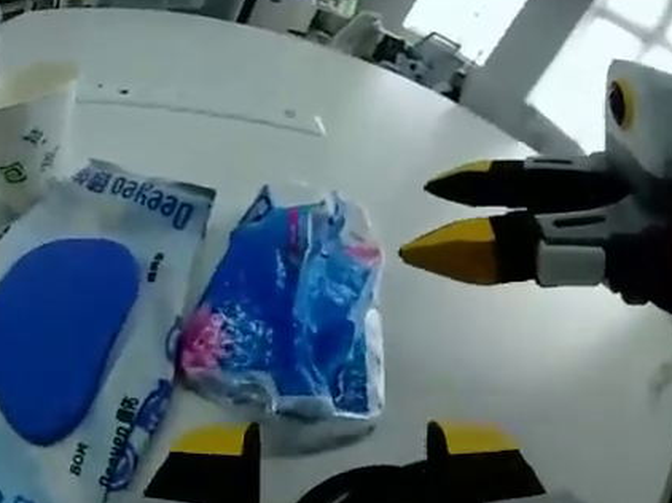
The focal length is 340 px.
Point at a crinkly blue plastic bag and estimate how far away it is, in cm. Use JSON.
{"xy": [284, 330], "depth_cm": 15.3}
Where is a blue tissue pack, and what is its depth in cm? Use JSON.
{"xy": [125, 242], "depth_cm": 16.0}
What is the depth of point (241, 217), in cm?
21.6
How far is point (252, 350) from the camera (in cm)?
14.7
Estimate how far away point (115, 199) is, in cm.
16.7
